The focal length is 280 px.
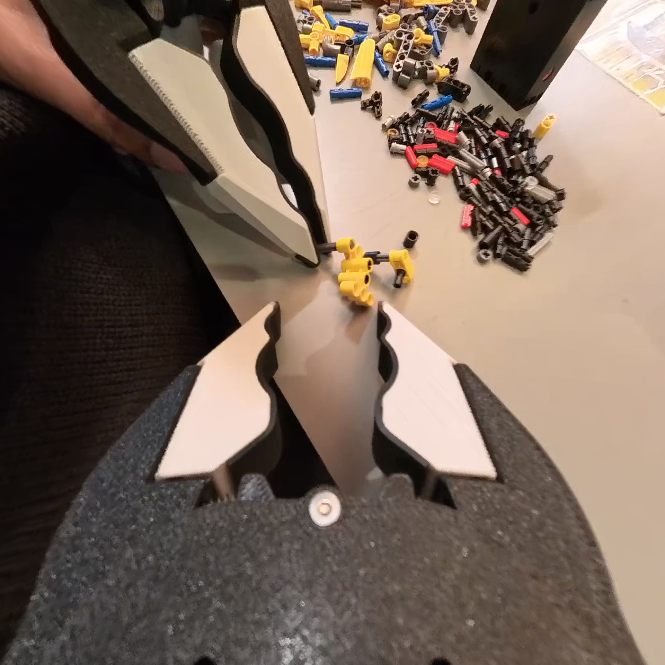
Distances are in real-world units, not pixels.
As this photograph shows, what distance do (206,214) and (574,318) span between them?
9.03 inches

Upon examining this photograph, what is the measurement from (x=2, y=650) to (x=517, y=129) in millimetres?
367

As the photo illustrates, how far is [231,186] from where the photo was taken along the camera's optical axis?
0.382 ft

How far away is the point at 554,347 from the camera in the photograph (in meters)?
0.16

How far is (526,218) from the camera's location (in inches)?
6.98

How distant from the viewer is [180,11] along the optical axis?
4.10 inches

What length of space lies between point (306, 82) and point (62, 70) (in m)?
0.10

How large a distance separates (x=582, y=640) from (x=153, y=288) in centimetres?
19.7

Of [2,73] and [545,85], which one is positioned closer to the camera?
[2,73]

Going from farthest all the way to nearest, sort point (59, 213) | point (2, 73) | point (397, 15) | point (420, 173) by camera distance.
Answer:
point (397, 15), point (420, 173), point (59, 213), point (2, 73)

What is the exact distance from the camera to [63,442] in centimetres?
12.2

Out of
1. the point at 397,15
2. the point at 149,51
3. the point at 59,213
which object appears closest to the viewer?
the point at 149,51

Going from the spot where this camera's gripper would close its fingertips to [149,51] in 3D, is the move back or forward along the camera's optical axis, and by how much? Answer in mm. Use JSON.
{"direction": "back", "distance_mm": 60}

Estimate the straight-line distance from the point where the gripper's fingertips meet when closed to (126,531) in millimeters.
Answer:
119

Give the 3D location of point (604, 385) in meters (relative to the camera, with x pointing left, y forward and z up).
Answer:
(-0.148, 0.152, -0.029)

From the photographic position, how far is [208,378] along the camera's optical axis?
0.09 m

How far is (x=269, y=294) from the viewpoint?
0.522 ft

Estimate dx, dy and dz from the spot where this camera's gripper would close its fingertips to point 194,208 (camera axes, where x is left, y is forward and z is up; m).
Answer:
(0.086, 0.021, 0.063)

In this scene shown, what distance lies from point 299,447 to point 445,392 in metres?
0.09

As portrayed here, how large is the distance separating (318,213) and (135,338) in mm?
119

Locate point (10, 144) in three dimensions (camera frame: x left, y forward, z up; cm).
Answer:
(14.6, 12.7, 8.6)

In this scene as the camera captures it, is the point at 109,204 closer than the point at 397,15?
Yes

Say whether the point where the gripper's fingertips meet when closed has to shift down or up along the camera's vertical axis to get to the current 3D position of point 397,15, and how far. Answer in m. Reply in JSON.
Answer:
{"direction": "up", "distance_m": 0.242}

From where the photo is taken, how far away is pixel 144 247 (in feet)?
0.55

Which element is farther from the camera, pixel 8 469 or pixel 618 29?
pixel 618 29

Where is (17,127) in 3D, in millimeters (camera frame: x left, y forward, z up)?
(147, 130, 96)

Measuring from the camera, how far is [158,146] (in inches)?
4.97
